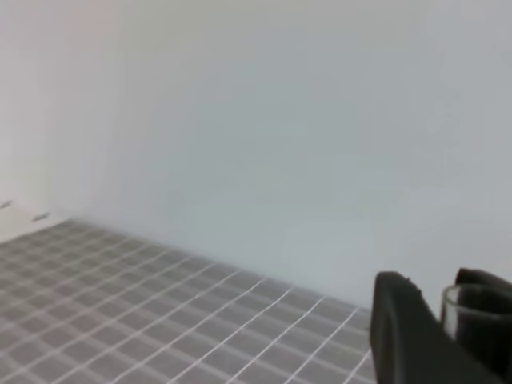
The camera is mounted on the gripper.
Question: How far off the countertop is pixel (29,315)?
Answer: Its height is 0.0 centimeters.

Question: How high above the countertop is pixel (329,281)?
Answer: It's 1.9 centimeters up.

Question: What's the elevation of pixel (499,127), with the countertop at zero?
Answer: Its height is 24.2 centimeters.

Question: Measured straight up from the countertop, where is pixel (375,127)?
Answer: It's 23.3 centimeters up.

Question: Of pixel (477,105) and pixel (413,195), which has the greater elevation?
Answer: It's pixel (477,105).

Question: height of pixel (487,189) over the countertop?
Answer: Its height is 17.7 centimeters.

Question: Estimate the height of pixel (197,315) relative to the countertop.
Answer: Its height is 0.0 centimeters.

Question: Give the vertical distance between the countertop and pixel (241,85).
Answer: It's 27.5 centimeters up.

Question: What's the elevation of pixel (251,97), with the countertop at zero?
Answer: It's 26.0 centimeters up.

